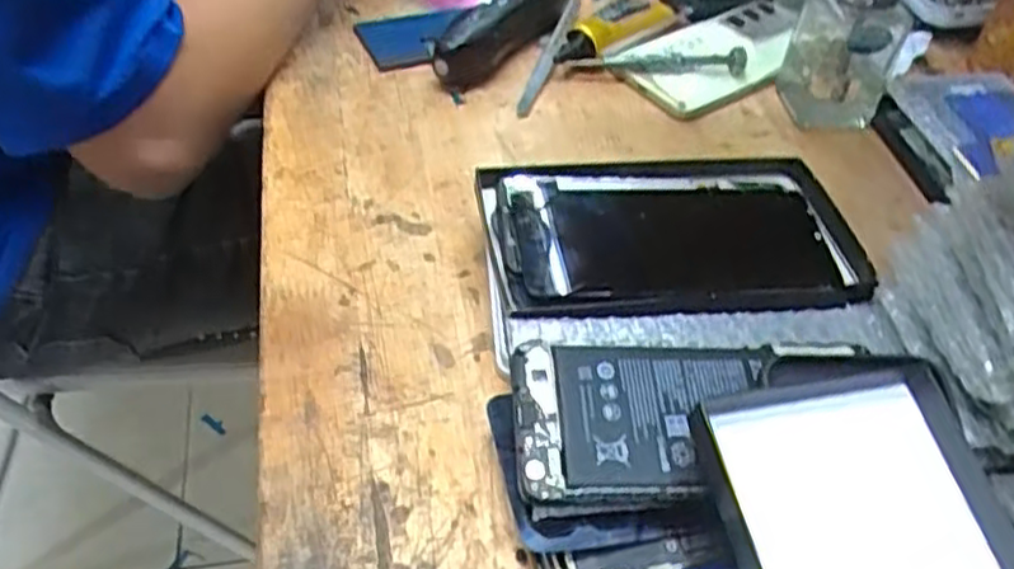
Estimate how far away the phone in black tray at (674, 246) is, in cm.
45.1
